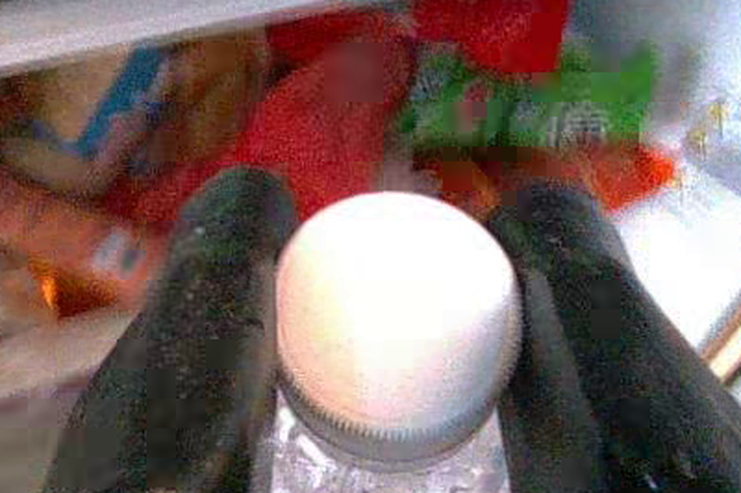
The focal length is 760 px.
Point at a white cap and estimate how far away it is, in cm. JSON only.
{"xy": [395, 291], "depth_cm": 7.8}
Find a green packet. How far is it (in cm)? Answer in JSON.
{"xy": [462, 106], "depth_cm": 46.7}
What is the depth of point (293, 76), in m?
0.449
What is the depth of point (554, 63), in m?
0.453
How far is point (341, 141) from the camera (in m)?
0.450
